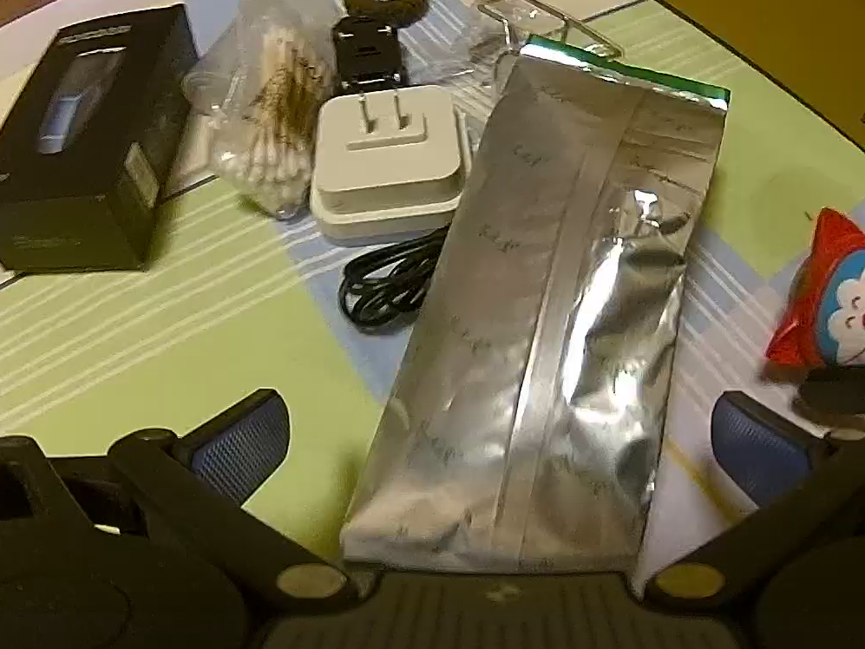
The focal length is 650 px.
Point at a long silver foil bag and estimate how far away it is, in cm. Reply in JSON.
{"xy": [572, 280], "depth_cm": 17.3}
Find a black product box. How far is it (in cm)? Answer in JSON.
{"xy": [86, 150], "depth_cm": 21.5}
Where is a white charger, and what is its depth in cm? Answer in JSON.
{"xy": [389, 159], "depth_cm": 23.8}
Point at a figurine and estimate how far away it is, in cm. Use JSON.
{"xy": [858, 298], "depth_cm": 17.0}
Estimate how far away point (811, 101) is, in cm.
29.8
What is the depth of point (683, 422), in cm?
20.4
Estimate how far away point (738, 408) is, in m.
0.13
